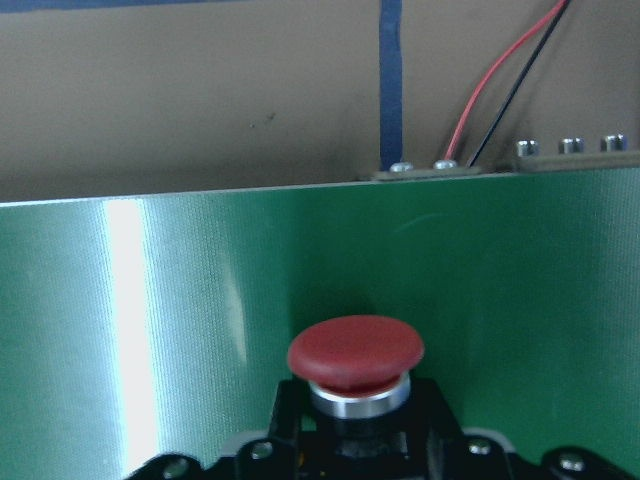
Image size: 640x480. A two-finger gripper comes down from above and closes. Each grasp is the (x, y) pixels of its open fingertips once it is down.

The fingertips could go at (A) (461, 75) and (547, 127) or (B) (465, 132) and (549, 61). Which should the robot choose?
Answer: A

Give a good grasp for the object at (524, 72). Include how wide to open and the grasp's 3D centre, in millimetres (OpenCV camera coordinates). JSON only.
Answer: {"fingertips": [[480, 88], [527, 117]], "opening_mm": 25, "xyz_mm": [82, -62, 210]}

